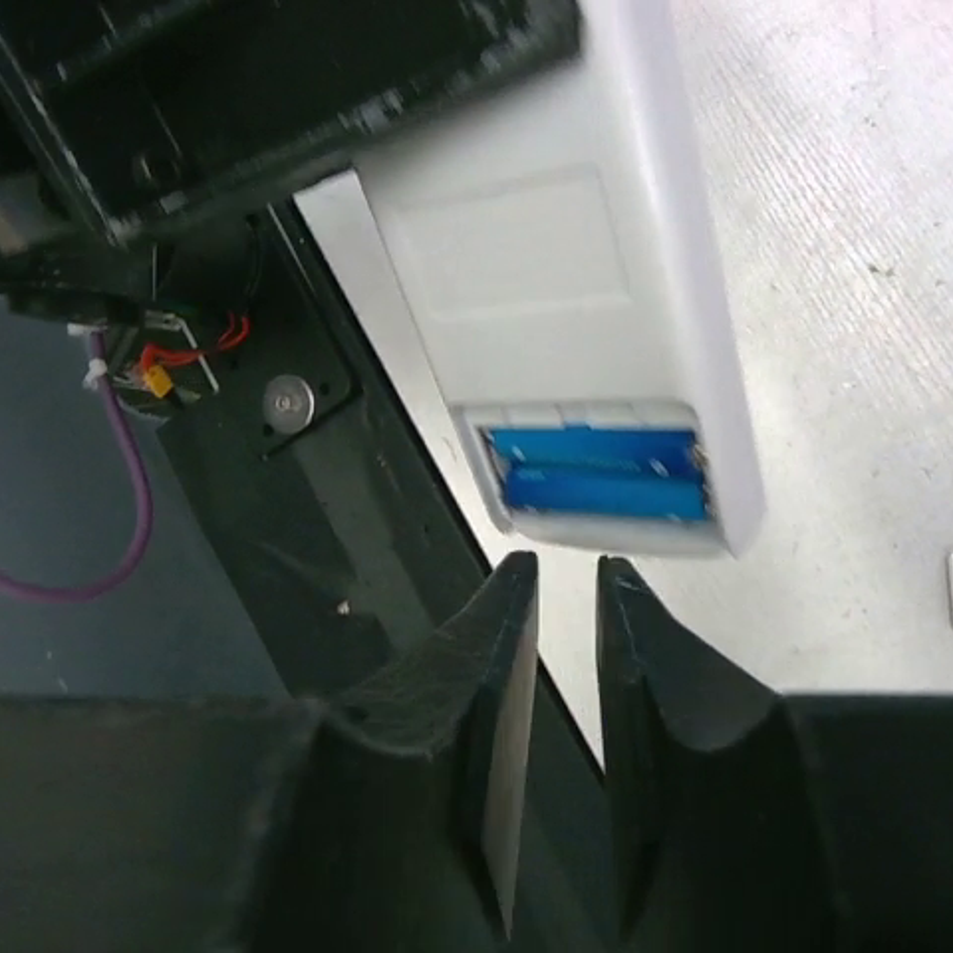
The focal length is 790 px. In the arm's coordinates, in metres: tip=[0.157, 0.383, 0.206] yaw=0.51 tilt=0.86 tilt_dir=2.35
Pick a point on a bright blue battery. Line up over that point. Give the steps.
Bright blue battery: at (533, 487)
Going straight down, the gripper lands at: (704, 496)
Offset right in the image ≈ -0.003 m
Offset up in the image ≈ 0.017 m
Image right, in the arm's axes = (cos(yaw), sin(yaw)) = (cos(0.51), sin(0.51)) = (0.873, 0.488)
Image up, in the arm's axes = (-sin(yaw), cos(yaw)) = (-0.488, 0.873)
Move = offset right × image right + offset up × image up = -0.003 × (0.873, 0.488) + 0.017 × (-0.488, 0.873) = (-0.011, 0.013) m
Goal = tip + move = (0.157, 0.383) + (-0.011, 0.013) = (0.146, 0.396) m
Length of the move = √((-0.011)² + 0.013²) = 0.017 m
Lined up already (within 0.02 m)? 0.017 < 0.02, so yes
